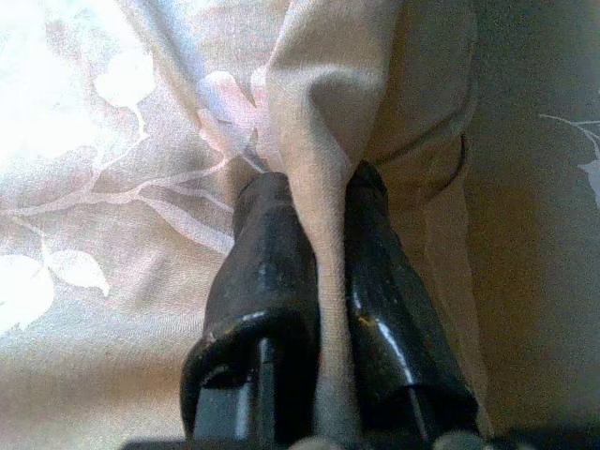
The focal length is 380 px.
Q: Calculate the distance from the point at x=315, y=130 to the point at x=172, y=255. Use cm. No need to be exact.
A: 5 cm
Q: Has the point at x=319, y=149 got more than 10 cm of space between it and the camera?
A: no
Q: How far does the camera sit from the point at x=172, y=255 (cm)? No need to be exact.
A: 9 cm
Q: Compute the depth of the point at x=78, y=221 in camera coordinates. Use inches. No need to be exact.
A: 4 in
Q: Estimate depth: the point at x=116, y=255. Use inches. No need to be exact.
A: 4 in
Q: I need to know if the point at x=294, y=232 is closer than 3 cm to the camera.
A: no
